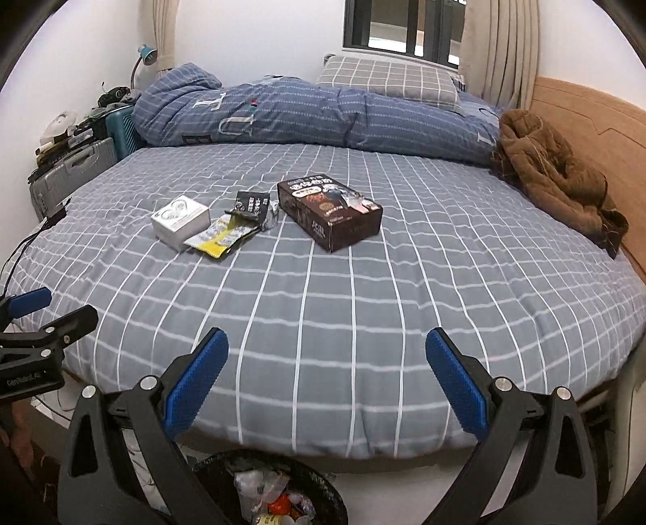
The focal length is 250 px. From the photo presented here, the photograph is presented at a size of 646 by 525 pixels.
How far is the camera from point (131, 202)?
1.381ft

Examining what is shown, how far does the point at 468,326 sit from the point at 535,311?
12.4 cm

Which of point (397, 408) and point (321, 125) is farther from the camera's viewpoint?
point (321, 125)

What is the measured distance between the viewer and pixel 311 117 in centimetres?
74.2

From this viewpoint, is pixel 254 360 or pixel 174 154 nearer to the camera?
pixel 254 360

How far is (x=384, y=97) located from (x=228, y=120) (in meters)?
0.585

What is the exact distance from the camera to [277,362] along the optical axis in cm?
19.3

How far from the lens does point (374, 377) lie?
19.7 cm

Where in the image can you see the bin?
[275, 489]

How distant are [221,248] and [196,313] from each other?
0.105 m

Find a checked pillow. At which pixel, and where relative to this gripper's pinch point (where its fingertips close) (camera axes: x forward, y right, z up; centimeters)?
[388,83], offset (68.0, 24.3, 77.8)

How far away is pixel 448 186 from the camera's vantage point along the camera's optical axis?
1.938 ft

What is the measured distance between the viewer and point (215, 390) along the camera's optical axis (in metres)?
0.177

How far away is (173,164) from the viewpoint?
0.662 m

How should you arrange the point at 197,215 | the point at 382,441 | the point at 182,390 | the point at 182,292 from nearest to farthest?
the point at 182,390
the point at 382,441
the point at 182,292
the point at 197,215

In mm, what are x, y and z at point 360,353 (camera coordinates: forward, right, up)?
(208, 28, -80)

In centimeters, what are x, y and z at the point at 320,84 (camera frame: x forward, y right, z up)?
(85.0, -3.4, 75.0)

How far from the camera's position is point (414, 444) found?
0.581ft

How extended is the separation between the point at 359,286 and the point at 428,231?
0.626 ft
